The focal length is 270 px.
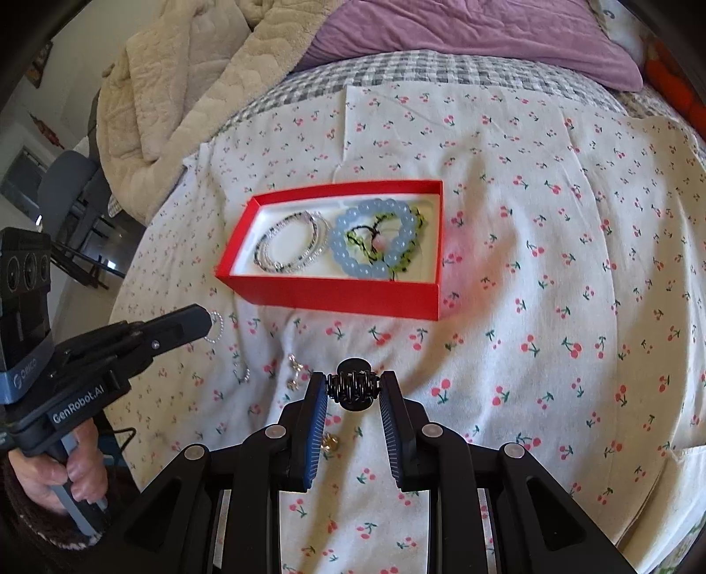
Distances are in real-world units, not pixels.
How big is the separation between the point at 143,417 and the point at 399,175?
0.422 meters

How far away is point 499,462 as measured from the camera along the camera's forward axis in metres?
0.063

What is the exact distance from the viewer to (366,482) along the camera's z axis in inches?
6.43

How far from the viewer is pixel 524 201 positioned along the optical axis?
7.71 inches

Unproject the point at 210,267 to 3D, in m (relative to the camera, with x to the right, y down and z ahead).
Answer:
(-0.173, -0.052, 0.291)

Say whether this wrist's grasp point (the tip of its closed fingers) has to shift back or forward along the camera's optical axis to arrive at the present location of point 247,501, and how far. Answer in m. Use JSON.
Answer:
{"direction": "back", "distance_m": 0.080}

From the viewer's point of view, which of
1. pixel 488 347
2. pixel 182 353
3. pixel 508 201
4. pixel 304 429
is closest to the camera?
pixel 304 429

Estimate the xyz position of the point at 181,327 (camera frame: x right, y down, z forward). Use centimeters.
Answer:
(-9.9, 1.0, 13.3)

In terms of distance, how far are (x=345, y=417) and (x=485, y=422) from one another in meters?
0.101

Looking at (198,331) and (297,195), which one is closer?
(198,331)

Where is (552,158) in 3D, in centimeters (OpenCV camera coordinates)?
(20.7, -15.9, 19.3)

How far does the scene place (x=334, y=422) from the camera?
0.637 ft

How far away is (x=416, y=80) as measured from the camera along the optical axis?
0.262 metres

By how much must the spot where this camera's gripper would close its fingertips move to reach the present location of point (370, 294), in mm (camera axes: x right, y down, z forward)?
(10, -47, 49)

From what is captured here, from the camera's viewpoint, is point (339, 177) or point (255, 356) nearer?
point (255, 356)

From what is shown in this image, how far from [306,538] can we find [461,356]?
0.605ft

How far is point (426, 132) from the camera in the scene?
26.2 cm

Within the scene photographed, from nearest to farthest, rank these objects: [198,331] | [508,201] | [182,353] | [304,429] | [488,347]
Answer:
[304,429], [198,331], [488,347], [508,201], [182,353]

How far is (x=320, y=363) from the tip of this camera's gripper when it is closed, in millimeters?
87

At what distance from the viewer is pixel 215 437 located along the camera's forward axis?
212 millimetres

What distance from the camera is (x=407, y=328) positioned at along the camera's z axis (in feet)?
0.656

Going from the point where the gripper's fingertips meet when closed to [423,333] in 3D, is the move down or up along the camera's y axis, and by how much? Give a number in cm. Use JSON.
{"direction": "up", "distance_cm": 2.0}

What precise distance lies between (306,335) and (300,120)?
310 mm

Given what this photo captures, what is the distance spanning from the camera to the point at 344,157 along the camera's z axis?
0.956ft

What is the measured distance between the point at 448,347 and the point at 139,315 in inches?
17.81

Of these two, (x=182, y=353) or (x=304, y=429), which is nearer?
(x=304, y=429)

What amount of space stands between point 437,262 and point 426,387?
0.082 metres
